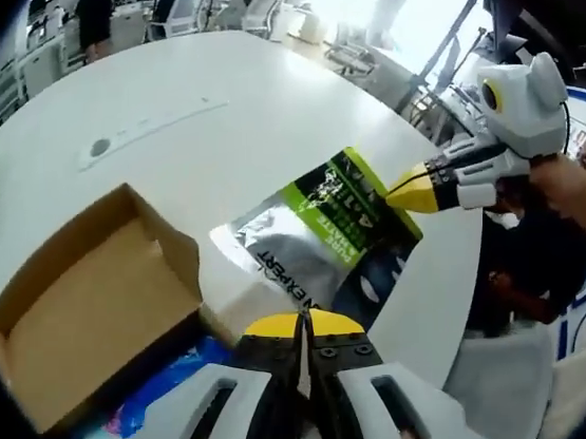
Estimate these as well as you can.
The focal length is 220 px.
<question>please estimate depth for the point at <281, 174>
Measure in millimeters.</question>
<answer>304 mm</answer>
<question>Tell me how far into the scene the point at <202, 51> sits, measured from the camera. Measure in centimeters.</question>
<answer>50.1 cm</answer>
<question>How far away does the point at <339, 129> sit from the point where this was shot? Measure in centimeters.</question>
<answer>41.2 cm</answer>
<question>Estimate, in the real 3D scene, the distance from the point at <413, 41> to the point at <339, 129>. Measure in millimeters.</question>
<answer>4279 mm</answer>
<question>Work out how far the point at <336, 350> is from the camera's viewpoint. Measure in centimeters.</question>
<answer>7.0 cm</answer>
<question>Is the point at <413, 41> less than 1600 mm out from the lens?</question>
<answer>no</answer>
